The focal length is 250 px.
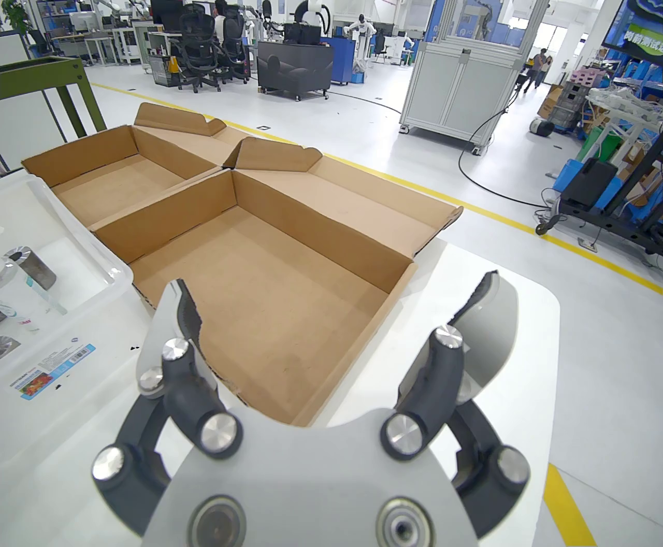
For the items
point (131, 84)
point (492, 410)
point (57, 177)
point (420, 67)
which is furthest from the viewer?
point (131, 84)

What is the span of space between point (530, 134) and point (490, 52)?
1.882 meters

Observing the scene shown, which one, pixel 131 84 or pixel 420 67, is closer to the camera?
pixel 420 67

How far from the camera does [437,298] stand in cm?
33.2

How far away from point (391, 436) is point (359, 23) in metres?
5.483

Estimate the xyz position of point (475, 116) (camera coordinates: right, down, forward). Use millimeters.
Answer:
(1414, -1347, 2146)

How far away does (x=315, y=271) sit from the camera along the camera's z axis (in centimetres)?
35.0

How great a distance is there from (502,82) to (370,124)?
133.8cm

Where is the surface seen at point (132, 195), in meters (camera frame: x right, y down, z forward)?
(-0.348, -0.128, 0.446)

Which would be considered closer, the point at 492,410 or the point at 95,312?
the point at 95,312

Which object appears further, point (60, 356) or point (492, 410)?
point (492, 410)

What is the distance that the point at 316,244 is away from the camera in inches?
14.50

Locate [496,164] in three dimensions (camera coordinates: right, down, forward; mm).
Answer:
(1666, -945, 2235)

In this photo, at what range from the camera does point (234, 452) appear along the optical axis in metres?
0.054

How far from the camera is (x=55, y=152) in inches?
16.94

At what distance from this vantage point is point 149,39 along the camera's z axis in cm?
351.4

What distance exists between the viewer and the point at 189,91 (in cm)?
336.9

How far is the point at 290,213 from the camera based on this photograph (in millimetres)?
369

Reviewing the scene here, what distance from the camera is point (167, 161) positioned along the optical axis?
1.621 ft

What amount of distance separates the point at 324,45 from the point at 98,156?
3895 mm

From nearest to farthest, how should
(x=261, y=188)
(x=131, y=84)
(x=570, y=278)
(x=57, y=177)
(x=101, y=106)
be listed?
(x=261, y=188), (x=57, y=177), (x=570, y=278), (x=101, y=106), (x=131, y=84)

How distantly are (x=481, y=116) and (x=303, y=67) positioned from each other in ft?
7.429

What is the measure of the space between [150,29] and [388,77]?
14.444 feet
